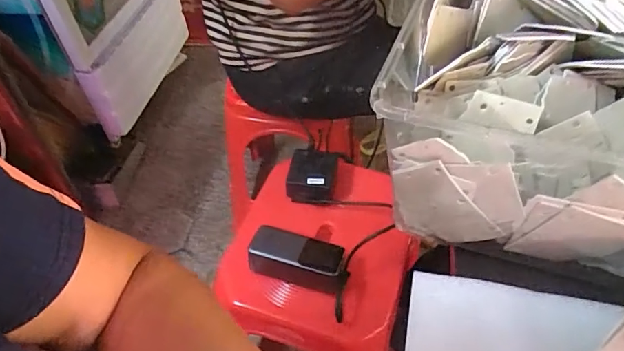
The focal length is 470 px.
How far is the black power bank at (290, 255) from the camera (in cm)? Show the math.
Endpoints: (248, 245), (340, 271)
Physical size ≈ 13.4 cm
Size in pixels = √((340 - 248)² + (271 - 245)²) = 96 px
Depth = focal length × physical size / size in pixels = 470 × 13.4 / 96 = 65.6 cm
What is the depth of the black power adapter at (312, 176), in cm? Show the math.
Endpoints: (310, 148), (310, 203)
Physical size ≈ 8.9 cm
Size in pixels = 203 - 148 = 55 px
Depth = focal length × physical size / size in pixels = 470 × 8.9 / 55 = 76.1 cm
